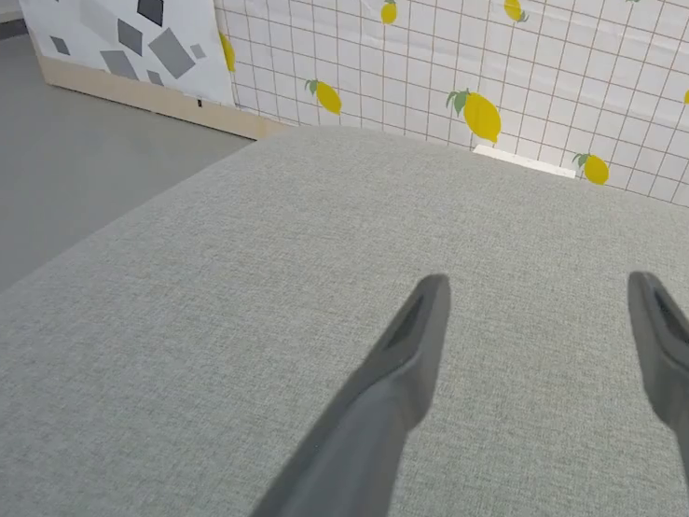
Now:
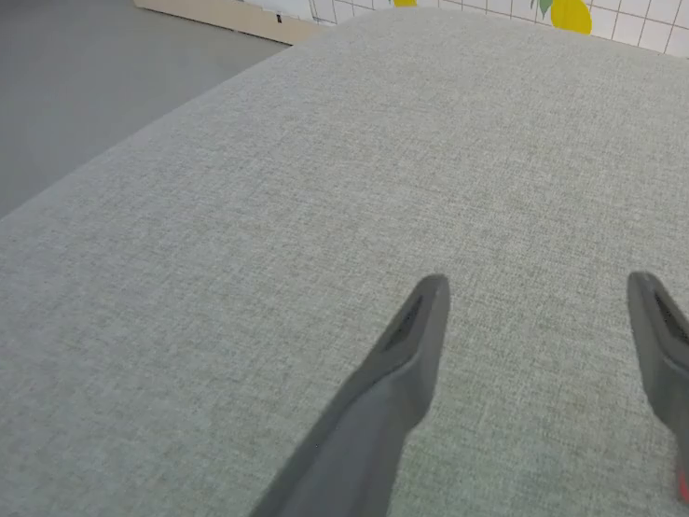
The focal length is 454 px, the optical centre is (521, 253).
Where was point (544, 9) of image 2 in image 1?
[458, 109]
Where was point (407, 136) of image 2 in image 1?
[314, 261]
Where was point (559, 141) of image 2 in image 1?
[442, 262]
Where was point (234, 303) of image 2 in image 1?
[156, 420]
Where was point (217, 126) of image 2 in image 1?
[141, 251]
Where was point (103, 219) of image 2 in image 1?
[34, 345]
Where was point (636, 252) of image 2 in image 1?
[493, 359]
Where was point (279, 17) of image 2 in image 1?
[199, 102]
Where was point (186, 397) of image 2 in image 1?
[115, 503]
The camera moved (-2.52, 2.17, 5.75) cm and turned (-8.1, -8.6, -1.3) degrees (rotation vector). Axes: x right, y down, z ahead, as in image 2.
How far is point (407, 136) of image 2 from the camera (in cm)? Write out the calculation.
Same point in image 1: (314, 261)
Lens distortion: small
Corrected for the turn = (314, 261) rotated by (8.1, 8.6, 1.3) degrees = (391, 194)
Disparity in y = 194 - 136 = 58 px
Pixels from centre = 194 - 253 = -59 px
Depth = (focal length * move down - pixels from centre * move ahead) / disparity = (454 * 2.17 - (-59) * 5.75) / 58 = (985.18 - (-339.25)) / 58 = 1324.43 / 58 = 22.8 cm
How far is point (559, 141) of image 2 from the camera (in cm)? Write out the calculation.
Same point in image 1: (442, 262)
Lens distortion: small
Corrected for the turn = (442, 262) rotated by (8.1, 8.6, 1.3) degrees = (511, 197)
Disparity in y = 197 - 141 = 56 px
Pixels from centre = 197 - 253 = -56 px
Depth = (focal length * move down - pixels from centre * move ahead) / disparity = (454 * 2.17 - (-56) * 5.75) / 56 = (985.18 - (-322)) / 56 = 1307.18 / 56 = 23.3 cm
